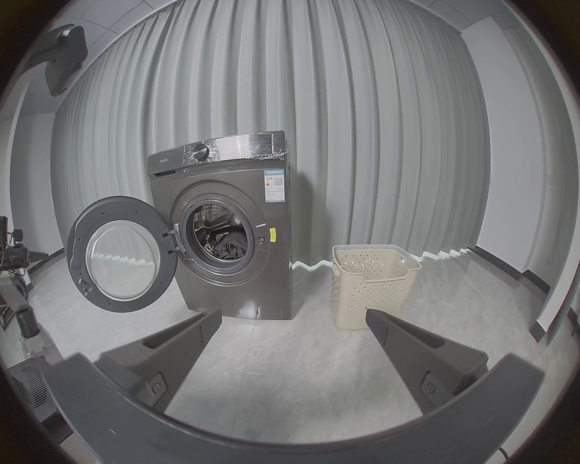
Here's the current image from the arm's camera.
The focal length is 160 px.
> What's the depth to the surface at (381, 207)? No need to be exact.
roughly 109 cm
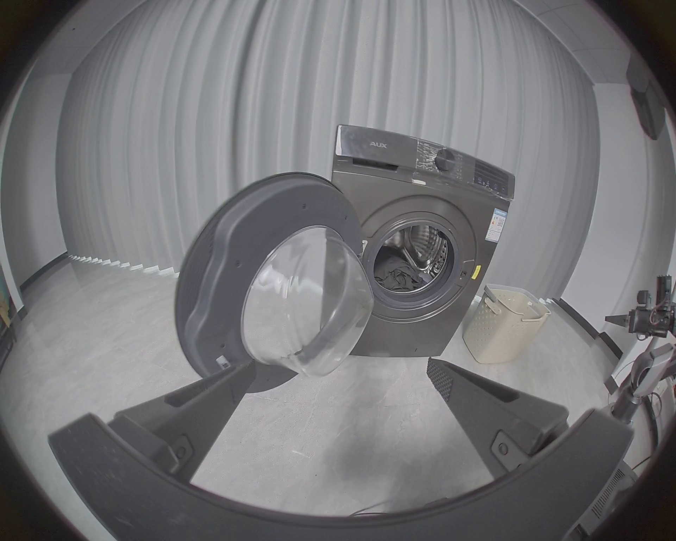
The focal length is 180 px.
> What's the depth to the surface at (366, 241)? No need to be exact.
roughly 54 cm
